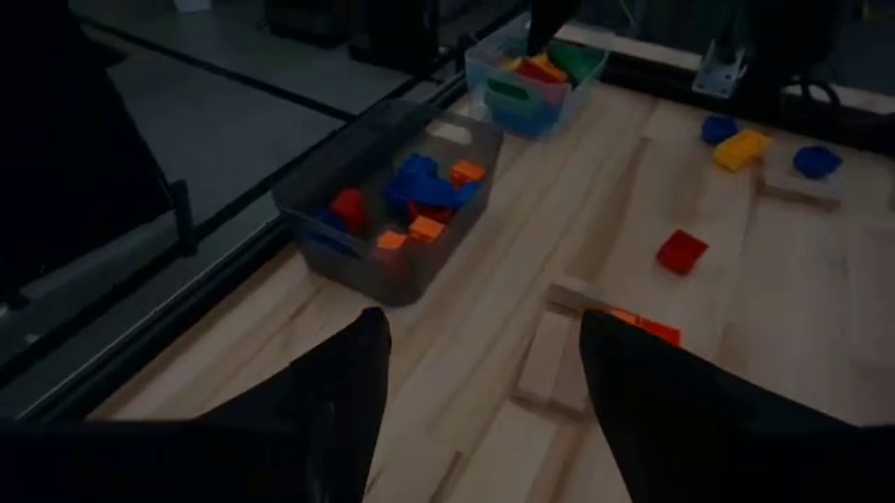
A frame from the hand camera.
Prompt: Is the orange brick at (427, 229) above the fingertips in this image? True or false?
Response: true

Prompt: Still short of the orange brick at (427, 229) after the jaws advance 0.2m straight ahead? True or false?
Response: true

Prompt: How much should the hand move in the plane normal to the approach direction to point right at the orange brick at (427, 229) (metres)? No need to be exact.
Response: 0.03m left / 0.06m down

